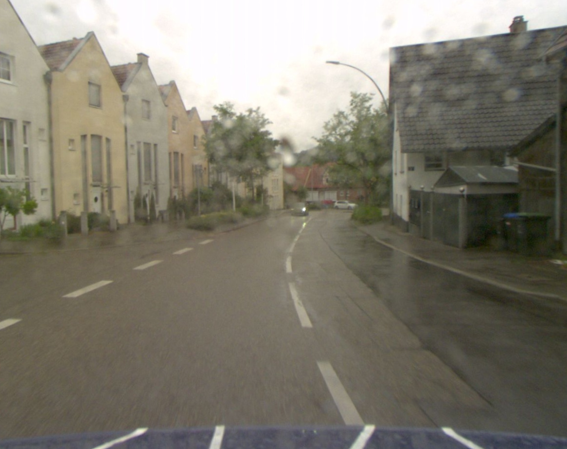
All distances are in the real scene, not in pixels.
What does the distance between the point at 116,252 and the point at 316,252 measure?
6.60 meters

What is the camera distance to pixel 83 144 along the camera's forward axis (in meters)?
20.8

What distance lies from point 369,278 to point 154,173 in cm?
2078

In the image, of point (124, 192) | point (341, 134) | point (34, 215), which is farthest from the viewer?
point (341, 134)

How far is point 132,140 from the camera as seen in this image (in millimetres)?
25014

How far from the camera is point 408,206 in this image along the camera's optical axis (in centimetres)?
2056

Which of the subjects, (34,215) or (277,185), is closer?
(34,215)

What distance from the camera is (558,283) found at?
9664 millimetres

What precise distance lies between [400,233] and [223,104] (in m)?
12.7

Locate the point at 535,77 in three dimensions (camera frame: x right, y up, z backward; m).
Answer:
(10.77, 6.52, -21.03)

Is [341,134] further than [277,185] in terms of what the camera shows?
No

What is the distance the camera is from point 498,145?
18.8 meters

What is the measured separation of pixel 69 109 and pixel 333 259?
573 inches

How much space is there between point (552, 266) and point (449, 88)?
1237cm

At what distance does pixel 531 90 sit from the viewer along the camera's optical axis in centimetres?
2075

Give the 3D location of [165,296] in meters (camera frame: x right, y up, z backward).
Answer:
(-2.17, -1.29, -7.73)

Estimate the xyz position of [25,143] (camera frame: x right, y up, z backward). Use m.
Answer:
(-11.82, 3.63, -18.45)

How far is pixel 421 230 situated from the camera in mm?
18405

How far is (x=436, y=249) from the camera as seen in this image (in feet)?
50.7

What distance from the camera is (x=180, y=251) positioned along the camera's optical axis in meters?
14.5

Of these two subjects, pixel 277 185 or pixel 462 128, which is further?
pixel 277 185

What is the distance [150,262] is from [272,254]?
153 inches

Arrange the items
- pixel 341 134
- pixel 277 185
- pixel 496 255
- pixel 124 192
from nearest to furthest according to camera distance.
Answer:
pixel 496 255 < pixel 124 192 < pixel 341 134 < pixel 277 185
